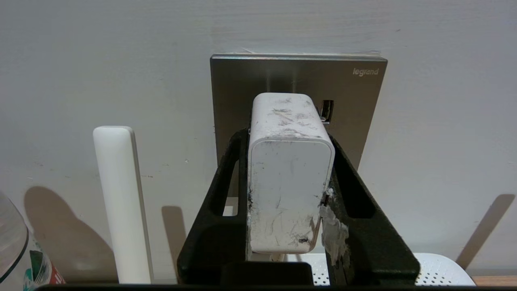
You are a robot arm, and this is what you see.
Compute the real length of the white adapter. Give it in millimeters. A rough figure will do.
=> Approximately 70 mm
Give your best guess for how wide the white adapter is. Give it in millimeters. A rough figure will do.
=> Approximately 30 mm
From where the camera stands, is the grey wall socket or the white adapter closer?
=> The white adapter
